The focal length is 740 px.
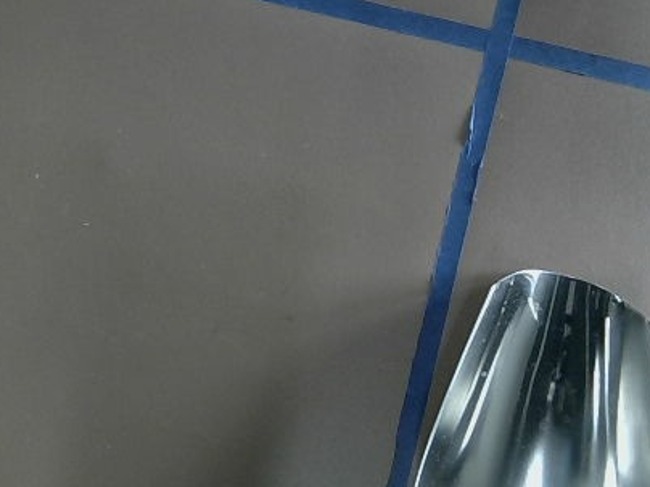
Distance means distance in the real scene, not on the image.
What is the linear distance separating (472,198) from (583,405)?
0.102 meters

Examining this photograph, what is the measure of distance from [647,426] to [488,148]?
14.2 centimetres

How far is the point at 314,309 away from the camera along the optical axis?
1.084ft

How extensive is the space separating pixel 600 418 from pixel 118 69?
0.851 feet

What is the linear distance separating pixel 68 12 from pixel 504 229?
8.40 inches

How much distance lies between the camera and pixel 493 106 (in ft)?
1.074

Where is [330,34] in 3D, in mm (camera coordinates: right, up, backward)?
(3, 92, -331)

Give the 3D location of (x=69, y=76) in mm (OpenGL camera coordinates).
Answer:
(-111, 73, -337)

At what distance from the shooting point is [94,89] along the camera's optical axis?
336 mm

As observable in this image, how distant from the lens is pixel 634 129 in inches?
12.76

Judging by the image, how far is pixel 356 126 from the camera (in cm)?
33.0

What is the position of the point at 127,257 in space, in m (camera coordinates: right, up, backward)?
(-0.086, -0.007, -0.334)

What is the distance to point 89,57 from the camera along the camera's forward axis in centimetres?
33.6

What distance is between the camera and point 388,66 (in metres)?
0.330

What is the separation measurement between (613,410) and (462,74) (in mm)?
161

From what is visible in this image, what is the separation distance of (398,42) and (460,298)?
0.382 feet

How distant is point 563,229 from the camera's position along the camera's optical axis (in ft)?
1.065

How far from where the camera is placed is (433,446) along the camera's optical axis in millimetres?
318
